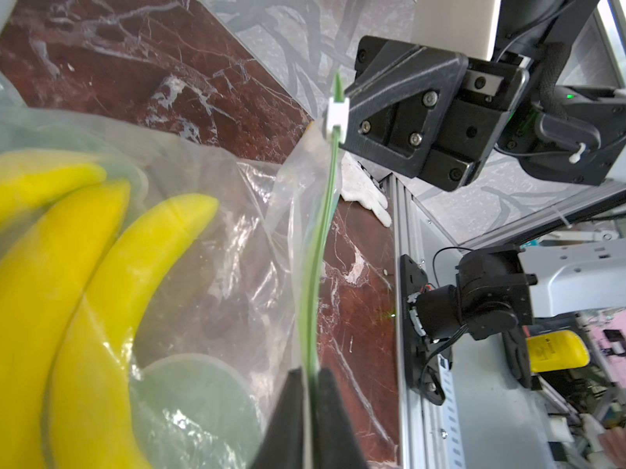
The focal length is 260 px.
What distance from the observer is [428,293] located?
1.259 ft

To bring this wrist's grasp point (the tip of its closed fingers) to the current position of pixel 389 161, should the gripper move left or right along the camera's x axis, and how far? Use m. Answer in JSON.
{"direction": "right", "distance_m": 0.046}

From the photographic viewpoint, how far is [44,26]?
0.21 meters

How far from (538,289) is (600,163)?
5.30 inches

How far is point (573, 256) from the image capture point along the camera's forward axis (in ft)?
0.94

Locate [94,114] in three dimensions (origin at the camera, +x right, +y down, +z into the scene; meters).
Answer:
(-0.173, -0.089, 0.206)

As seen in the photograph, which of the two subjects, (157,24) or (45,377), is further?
(157,24)

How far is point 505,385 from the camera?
21.24 inches

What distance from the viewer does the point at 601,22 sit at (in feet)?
1.19

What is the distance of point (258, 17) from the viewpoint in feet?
1.48

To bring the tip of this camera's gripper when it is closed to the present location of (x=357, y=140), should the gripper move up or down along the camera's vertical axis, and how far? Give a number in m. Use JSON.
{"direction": "up", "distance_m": 0.095}

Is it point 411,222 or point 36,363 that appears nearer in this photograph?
point 36,363

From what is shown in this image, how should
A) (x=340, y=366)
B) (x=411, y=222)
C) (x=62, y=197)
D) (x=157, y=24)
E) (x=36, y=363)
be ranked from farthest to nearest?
(x=411, y=222) > (x=157, y=24) > (x=340, y=366) > (x=62, y=197) > (x=36, y=363)

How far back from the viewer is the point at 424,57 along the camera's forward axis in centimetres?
13.9

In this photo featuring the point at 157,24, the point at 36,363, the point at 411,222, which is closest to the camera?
the point at 36,363

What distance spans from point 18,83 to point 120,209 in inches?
4.68

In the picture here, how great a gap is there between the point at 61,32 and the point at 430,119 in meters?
0.30

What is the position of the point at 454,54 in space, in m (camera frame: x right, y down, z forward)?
(0.075, -0.089, 0.138)

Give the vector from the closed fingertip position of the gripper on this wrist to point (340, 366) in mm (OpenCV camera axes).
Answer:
(29, 76, 175)

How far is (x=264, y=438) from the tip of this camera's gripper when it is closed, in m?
0.03

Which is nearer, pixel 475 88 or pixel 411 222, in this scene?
pixel 475 88

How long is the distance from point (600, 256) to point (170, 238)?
0.40 m

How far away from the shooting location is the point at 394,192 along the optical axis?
56.5 cm

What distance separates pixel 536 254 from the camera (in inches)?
12.07

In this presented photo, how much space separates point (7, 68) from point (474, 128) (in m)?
0.31

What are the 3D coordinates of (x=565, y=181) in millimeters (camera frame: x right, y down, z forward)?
(199, -39, 209)

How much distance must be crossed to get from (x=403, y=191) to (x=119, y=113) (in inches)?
20.91
